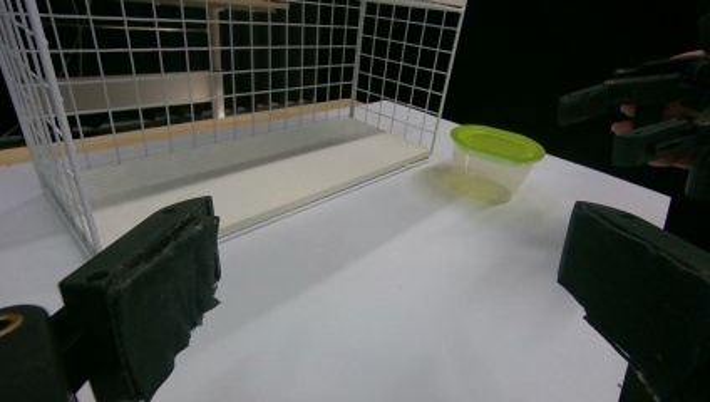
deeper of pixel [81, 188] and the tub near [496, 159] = tub near [496, 159]
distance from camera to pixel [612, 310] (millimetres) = 77
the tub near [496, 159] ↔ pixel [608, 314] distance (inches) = 13.0
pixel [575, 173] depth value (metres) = 0.532
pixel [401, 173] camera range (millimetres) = 453
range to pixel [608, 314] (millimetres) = 78
